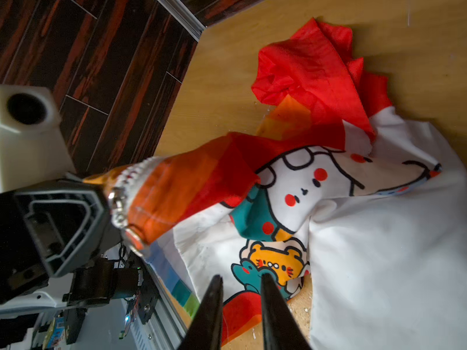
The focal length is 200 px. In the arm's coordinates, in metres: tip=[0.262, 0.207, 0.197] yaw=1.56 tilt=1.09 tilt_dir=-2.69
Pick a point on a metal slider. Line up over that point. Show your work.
Metal slider: pixel (116, 206)
Where the gripper would land: (334, 277)
Error right in the image: about -0.051 m
Error up in the image: about 0.036 m
Image right, in the arm's axes = (cos(yaw), sin(yaw)) = (cos(1.56), sin(1.56)) = (0.011, 1.000)
Image up, in the arm's axes = (-sin(yaw), cos(yaw)) = (-1.000, 0.011)
Move = error right * image right + error up * image up = -0.051 * (0.011, 1.000) + 0.036 * (-1.000, 0.011) = (-0.037, -0.051) m
Target = tip + move = (0.262, 0.207) + (-0.037, -0.051) = (0.225, 0.156) m
Length of the move = sqrt((-0.037)^2 + (-0.051)^2) = 0.063 m
Lined up already (within 0.02 m)? 0.063 >= 0.02, so no
